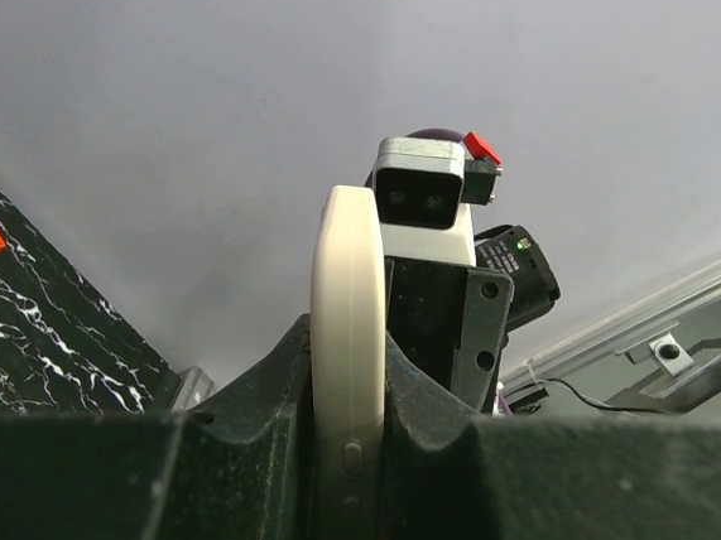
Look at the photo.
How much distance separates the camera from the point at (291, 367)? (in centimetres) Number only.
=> 10.0
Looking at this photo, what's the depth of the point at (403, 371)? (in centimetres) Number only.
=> 10.0
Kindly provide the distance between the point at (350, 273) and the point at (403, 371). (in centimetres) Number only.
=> 2.5
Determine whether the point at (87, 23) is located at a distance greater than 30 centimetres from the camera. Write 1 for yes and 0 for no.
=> 1
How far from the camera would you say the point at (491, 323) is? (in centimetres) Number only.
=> 22.9
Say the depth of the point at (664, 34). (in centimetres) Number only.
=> 57.2
